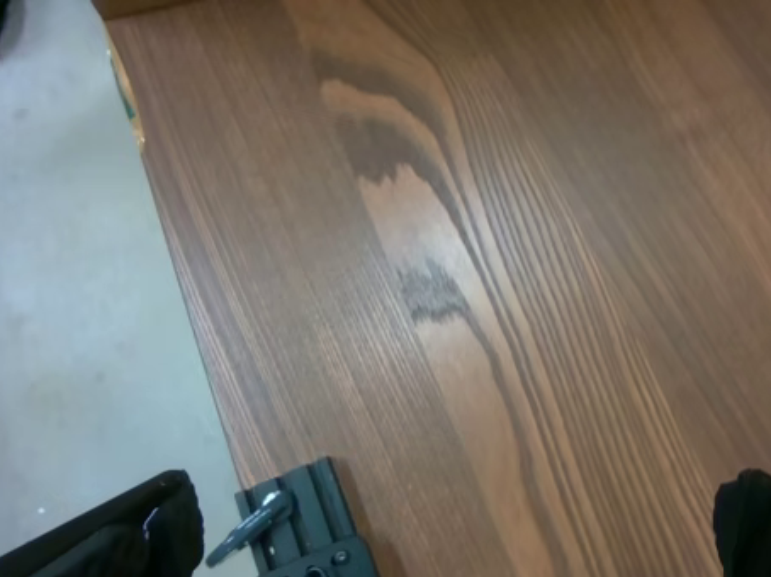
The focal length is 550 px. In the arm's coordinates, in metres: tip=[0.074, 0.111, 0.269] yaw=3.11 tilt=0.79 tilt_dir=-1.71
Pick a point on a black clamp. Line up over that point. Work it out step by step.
Black clamp: at (298, 528)
Where the gripper would land: (416, 494)
Gap right in the image ≈ -0.072 m
Gap up in the image ≈ -0.021 m
Image right, in the arm's axes = (cos(yaw), sin(yaw)) = (cos(3.11), sin(3.11)) = (-1.000, 0.032)
Image up, in the arm's axes = (-sin(yaw), cos(yaw)) = (-0.032, -1.000)
Move = gap right · image right + gap up · image up = -0.072 · (-1.000, 0.032) + (-0.021) · (-0.032, -1.000) = (0.073, 0.019) m
Target = tip + move = (0.074, 0.111) + (0.073, 0.019) = (0.147, 0.130) m
Length of the move = √(0.073² + 0.019²) = 0.075 m
Already lined up (within 0.02 m)? 0.075 ≥ 0.02, so no
